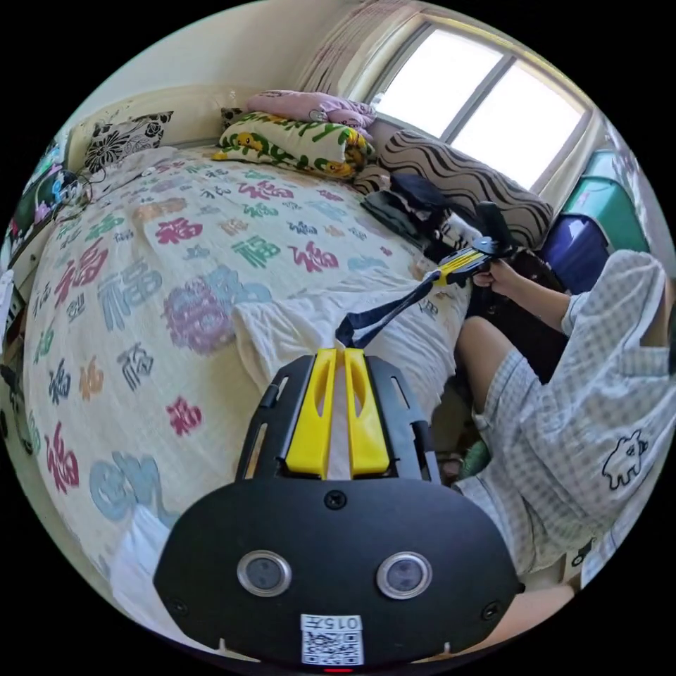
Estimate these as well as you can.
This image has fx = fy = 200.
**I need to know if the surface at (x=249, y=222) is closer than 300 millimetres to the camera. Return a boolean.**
false

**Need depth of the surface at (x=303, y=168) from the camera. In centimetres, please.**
Somewhere near 75.4 centimetres.

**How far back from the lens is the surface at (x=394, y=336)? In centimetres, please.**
Roughly 37.2 centimetres.

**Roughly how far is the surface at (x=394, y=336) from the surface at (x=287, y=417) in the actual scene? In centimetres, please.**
Best guess: 32.5 centimetres.

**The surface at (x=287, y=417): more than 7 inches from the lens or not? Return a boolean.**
false

